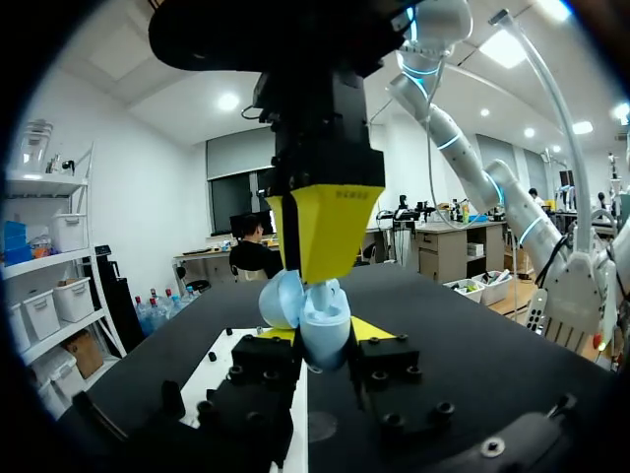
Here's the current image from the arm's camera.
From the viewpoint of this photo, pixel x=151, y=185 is 5.9 feet away.
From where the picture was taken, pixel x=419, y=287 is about 1.5 feet away.
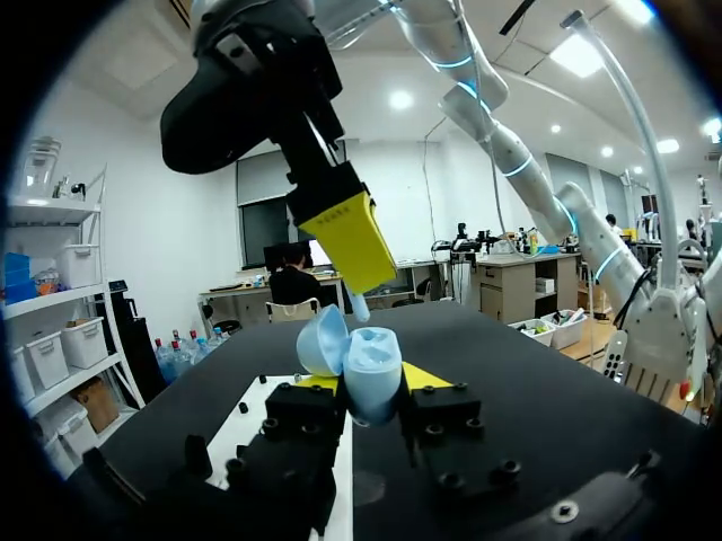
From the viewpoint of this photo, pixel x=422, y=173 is 9.4 feet away.
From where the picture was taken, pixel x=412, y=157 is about 9.4 feet away.
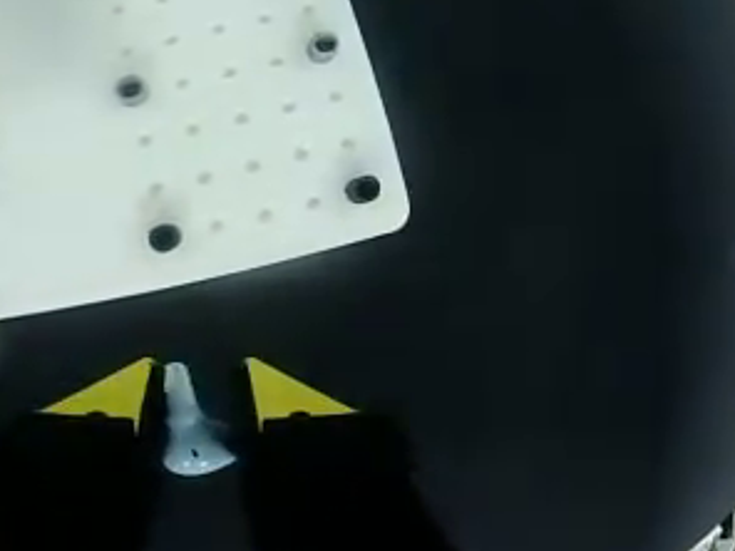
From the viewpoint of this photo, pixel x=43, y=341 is 0.6 feet away.
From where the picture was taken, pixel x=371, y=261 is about 0.7 feet away.
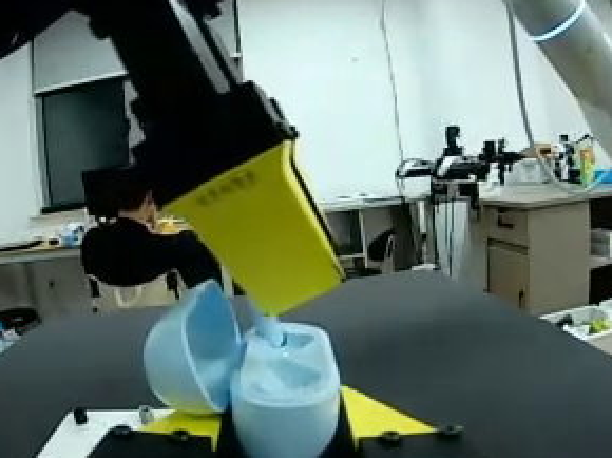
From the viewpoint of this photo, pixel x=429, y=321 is 1.6 feet away.
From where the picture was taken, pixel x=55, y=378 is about 1.4 feet away.
